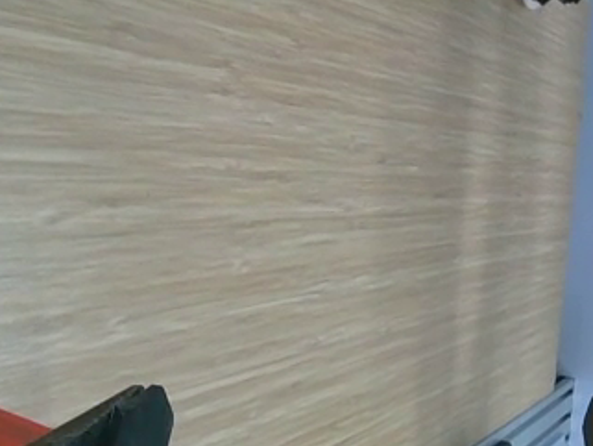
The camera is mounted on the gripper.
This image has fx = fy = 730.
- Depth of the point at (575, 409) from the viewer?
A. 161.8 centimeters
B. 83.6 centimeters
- B. 83.6 centimeters
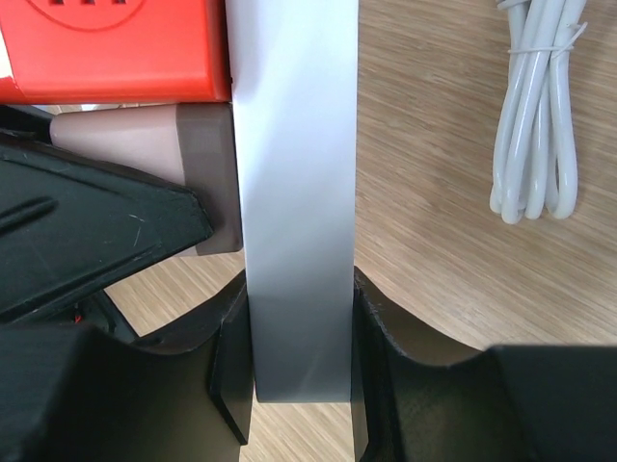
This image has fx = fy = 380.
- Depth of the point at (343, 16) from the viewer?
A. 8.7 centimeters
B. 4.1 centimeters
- A. 8.7 centimeters
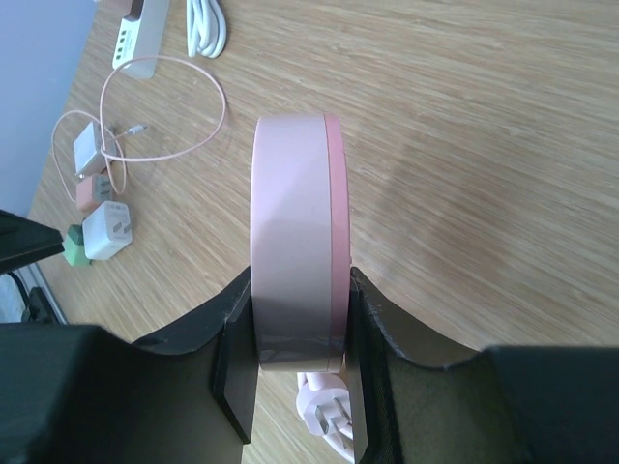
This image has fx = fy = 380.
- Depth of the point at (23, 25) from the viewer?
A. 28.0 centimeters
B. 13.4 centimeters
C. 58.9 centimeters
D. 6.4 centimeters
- C. 58.9 centimeters
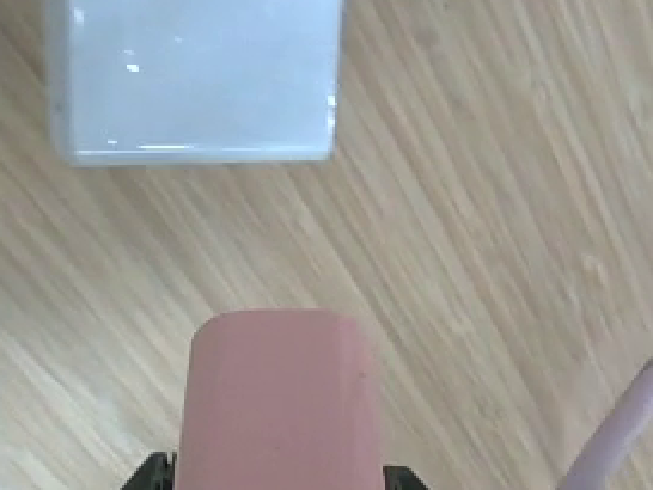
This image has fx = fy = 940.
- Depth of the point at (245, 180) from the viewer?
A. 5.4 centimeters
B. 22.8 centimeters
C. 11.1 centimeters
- B. 22.8 centimeters
